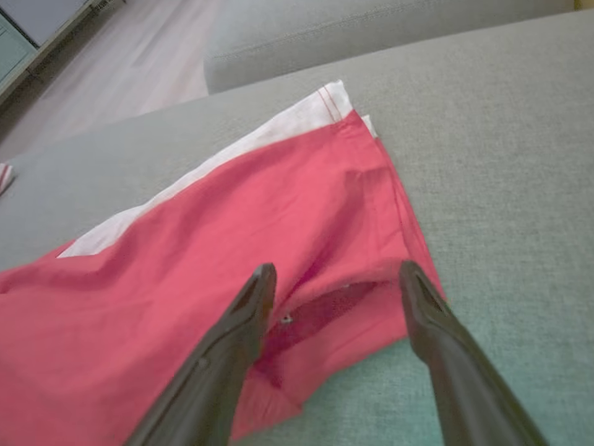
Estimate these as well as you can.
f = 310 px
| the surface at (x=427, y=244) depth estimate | 6 inches |
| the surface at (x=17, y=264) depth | 12 inches |
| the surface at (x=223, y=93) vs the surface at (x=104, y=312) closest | the surface at (x=104, y=312) |
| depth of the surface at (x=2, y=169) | 16 inches |
